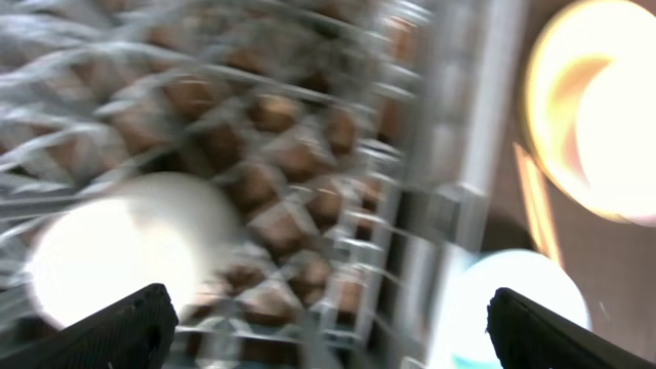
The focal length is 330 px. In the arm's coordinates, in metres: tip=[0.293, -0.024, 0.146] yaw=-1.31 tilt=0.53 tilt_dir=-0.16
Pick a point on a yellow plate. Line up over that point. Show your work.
Yellow plate: pixel (600, 31)
Where the gripper would land: (280, 236)
Gap right in the image ≈ 0.271 m
Gap up in the image ≈ 0.175 m
Image right, in the arm's axes = (cos(yaw), sin(yaw)) = (cos(-1.31), sin(-1.31)) = (0.258, -0.966)
Image up, in the arm's axes = (-sin(yaw), cos(yaw)) = (0.966, 0.258)
Move = gap right · image right + gap up · image up = 0.271 · (0.258, -0.966) + 0.175 · (0.966, 0.258) = (0.239, -0.217) m
Goal = tip + move = (0.293, -0.024) + (0.239, -0.217) = (0.532, -0.241) m
Length of the move = √(0.239² + (-0.217)²) = 0.323 m
Lined up before moving (within 0.02 m)? 0.323 ≥ 0.02, so no
